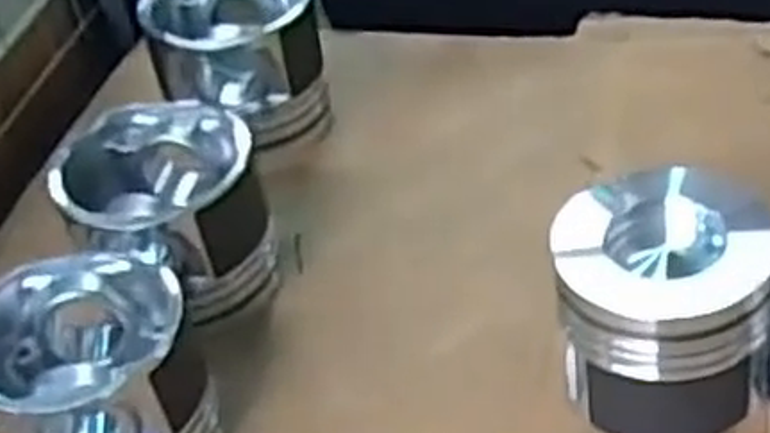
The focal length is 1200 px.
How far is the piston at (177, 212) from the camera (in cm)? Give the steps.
Opposite edges: (50, 199), (267, 199)
Physical size ≈ 13.0 cm
Size in pixels = 267 - 50 = 217 px
Depth = focal length · physical size / size in pixels = 1200 · 13.0 / 217 = 71.9 cm
